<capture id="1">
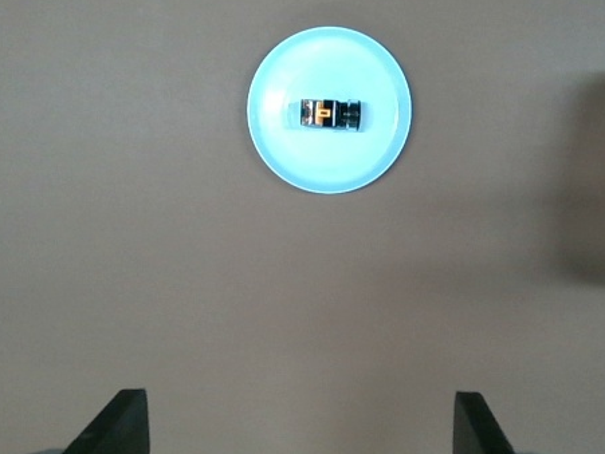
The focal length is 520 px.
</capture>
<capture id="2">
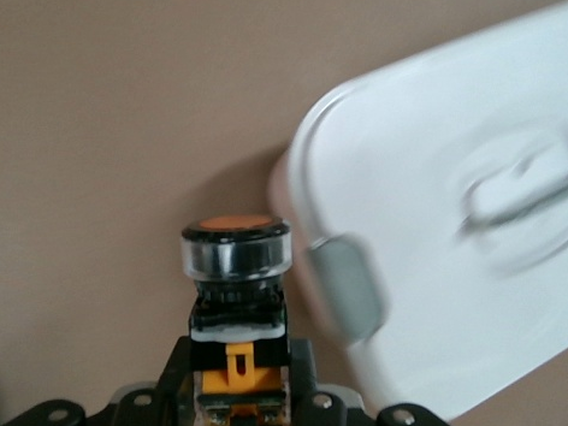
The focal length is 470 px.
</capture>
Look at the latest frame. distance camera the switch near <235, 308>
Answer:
130 millimeters
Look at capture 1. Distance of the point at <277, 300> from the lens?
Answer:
645 millimeters
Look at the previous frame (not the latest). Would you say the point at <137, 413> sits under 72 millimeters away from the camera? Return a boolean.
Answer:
false
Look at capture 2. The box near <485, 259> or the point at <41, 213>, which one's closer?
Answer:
the box near <485, 259>
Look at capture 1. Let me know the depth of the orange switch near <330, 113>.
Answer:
566 millimeters
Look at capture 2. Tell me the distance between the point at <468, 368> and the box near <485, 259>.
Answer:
75 millimeters
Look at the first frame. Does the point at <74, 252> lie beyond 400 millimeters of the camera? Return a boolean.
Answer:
true
